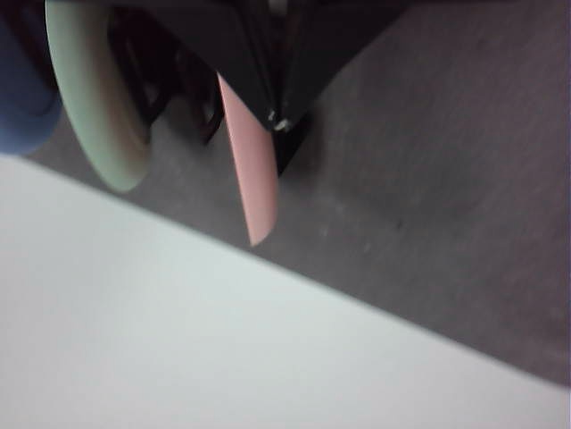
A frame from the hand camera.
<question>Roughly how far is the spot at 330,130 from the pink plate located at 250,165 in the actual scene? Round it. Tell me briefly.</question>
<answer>My estimate is 18 centimeters.</answer>
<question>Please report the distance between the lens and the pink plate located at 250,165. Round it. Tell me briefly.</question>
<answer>I'd estimate 27 centimeters.</answer>
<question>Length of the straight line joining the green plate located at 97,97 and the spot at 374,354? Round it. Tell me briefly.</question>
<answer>My estimate is 58 centimeters.</answer>
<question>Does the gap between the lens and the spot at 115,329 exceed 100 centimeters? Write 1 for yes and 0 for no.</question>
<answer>0</answer>
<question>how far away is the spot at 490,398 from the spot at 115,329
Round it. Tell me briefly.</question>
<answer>Close to 63 centimeters.</answer>
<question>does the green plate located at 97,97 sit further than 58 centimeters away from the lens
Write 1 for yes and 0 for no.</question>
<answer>0</answer>
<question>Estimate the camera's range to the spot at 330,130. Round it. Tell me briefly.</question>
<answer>Approximately 42 centimeters.</answer>
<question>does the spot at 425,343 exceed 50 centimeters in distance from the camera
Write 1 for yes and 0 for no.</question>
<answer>1</answer>
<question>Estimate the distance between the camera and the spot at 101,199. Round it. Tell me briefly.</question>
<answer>The depth is 87 centimeters.</answer>
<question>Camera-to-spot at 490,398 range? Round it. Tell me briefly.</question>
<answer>Approximately 64 centimeters.</answer>
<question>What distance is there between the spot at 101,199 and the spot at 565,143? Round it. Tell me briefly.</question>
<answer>Approximately 82 centimeters.</answer>
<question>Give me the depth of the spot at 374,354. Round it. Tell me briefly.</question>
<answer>The spot at 374,354 sits about 68 centimeters away.</answer>
